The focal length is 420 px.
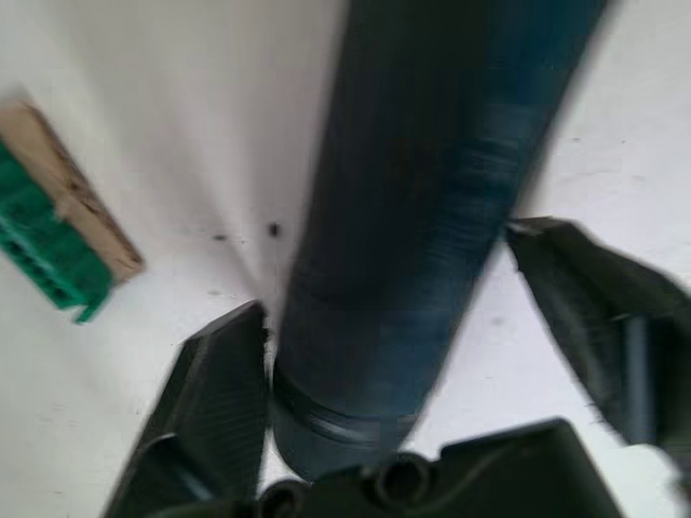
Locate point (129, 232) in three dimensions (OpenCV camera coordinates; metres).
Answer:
(-0.056, -0.006, 0.107)

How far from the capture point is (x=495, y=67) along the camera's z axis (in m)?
0.065

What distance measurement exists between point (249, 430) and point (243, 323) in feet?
0.072

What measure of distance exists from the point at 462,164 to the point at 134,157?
7.4 centimetres

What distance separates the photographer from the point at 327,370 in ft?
0.296

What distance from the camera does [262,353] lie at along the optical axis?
0.321ft

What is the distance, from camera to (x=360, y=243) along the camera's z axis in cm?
7.8

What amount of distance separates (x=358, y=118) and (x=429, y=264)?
0.096ft

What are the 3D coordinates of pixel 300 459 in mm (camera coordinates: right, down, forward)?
(-11, 49, 100)

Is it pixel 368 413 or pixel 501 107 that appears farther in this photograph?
pixel 368 413

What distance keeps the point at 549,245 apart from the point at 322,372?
0.052 meters

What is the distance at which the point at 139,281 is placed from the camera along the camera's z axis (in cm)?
11.5

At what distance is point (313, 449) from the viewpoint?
0.318 ft

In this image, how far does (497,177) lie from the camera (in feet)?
0.246

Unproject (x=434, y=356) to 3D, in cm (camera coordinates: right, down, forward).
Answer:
(1.9, 2.2, 9.2)

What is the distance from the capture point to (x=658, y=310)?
61 mm

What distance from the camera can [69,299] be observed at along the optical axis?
10.5 centimetres

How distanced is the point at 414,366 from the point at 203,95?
0.241 feet

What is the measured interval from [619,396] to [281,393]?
6.8cm

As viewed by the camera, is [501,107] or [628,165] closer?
[501,107]

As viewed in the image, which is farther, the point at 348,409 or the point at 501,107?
the point at 348,409
